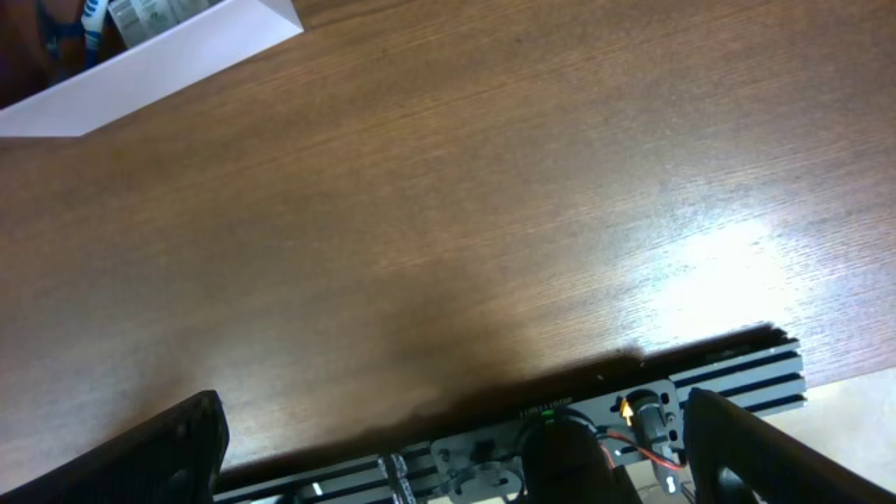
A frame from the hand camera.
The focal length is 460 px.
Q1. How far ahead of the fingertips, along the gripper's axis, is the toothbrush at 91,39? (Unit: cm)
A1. 27.2 cm or so.

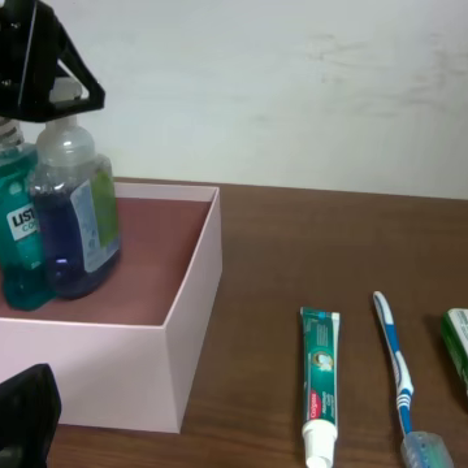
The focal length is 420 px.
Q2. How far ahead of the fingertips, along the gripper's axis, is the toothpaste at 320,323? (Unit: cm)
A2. 21.5 cm or so.

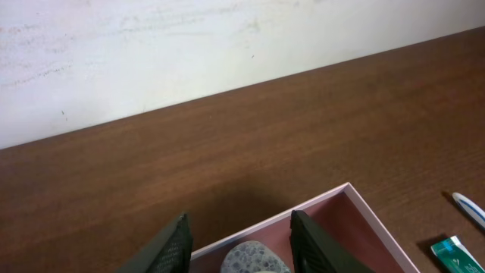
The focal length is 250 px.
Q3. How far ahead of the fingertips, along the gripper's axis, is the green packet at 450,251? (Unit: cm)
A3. 9.2 cm or so.

